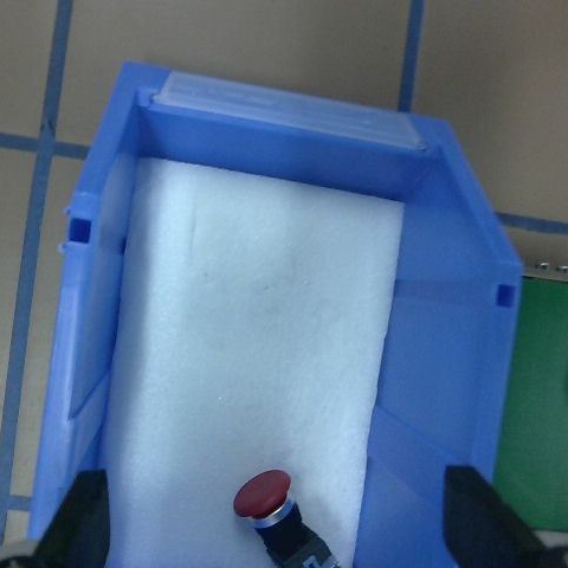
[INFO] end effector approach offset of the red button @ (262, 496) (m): 0.149
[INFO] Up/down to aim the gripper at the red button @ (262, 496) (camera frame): down
